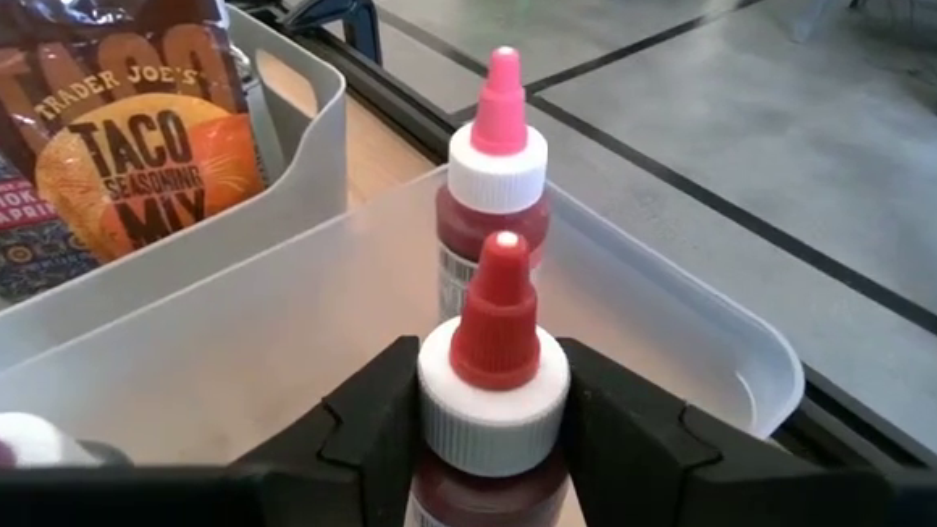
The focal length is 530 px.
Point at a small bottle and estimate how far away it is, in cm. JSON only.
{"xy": [488, 482], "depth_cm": 9.1}
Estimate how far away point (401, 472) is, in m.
0.084
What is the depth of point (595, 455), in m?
0.083
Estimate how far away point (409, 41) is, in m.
2.430
